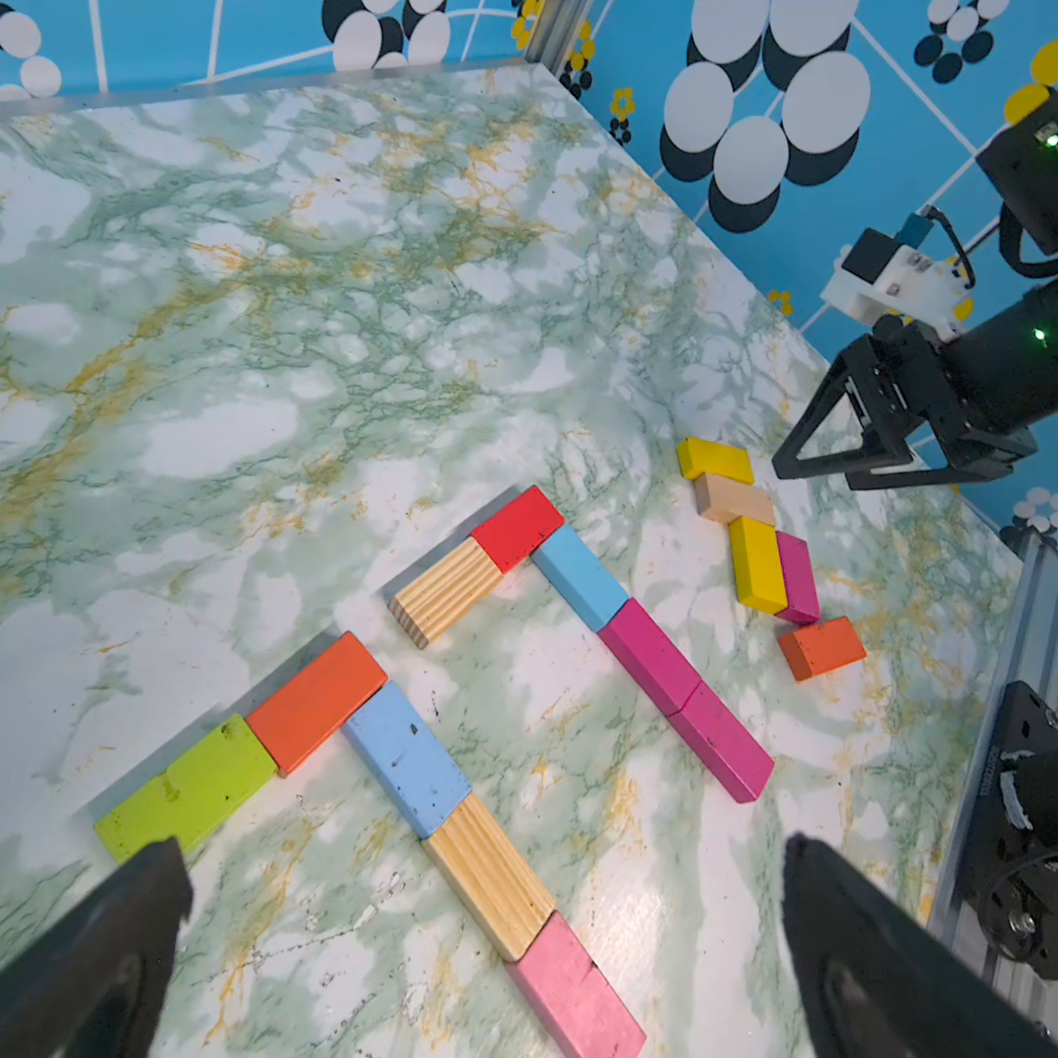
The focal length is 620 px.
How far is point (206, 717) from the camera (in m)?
0.273
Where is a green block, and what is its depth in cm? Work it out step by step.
Position in the image: (183, 788)
Edges: (164, 770), (214, 831)
Size in the image = √((214 - 164)² + (831 - 770)²) = 79 px
True size ≈ 3.0 cm
Distance = focal length × true size / size in the image = 620 × 3.0 / 79 = 23.5 cm
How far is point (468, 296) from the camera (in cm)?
47.1
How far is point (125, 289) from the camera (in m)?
0.358
